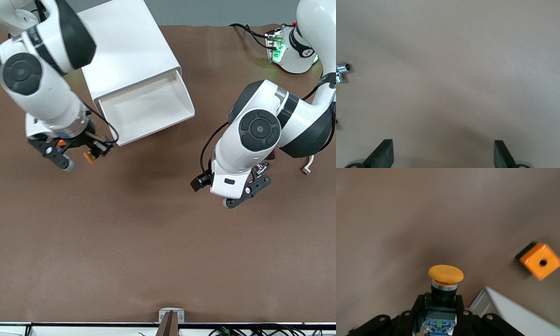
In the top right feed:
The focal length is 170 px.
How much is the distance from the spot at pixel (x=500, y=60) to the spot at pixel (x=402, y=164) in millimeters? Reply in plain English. The distance is about 363 mm.
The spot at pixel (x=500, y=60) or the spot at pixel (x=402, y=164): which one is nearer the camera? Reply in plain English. Looks like the spot at pixel (x=500, y=60).
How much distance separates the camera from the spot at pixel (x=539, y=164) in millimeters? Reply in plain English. Somewhere near 452 mm.
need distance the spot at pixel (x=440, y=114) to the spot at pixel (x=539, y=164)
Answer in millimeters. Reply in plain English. About 304 mm apart.
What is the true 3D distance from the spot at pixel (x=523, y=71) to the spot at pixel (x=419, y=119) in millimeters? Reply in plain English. Approximately 266 mm.
